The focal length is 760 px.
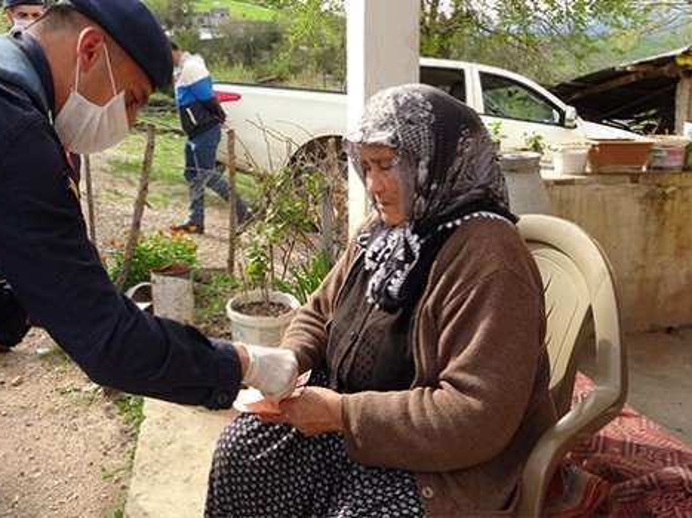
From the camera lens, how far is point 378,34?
366 centimetres

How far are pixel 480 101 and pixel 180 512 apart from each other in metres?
5.52

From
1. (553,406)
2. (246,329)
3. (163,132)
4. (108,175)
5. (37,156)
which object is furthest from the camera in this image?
(163,132)

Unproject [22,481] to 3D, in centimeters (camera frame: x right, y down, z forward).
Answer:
(-139, 96, 322)

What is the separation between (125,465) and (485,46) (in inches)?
467

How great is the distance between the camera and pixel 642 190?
14.4 ft

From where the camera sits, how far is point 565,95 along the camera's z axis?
34.8 feet

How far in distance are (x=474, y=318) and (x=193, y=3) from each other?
21.1m

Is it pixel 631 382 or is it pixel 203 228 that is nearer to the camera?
pixel 631 382

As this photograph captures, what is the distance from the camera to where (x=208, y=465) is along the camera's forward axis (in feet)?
10.2

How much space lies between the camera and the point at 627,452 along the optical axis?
265 cm

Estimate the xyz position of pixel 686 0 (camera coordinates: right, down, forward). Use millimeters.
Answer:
(6625, -5038, 15260)

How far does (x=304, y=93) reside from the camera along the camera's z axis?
787cm

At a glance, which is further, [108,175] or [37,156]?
[108,175]

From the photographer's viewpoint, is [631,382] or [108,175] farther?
[108,175]

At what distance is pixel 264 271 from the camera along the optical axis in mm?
3860

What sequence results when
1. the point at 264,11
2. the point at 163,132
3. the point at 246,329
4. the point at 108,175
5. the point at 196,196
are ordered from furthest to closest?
the point at 264,11 > the point at 163,132 > the point at 108,175 > the point at 196,196 > the point at 246,329

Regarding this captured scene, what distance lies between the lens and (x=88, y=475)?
325 cm

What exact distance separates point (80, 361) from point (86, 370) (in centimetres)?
3

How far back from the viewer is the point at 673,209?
4478 mm

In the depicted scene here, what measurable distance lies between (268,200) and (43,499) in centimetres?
208

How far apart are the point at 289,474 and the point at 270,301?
1967 mm

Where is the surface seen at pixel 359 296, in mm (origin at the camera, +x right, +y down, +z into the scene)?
(37, 107, 2173)
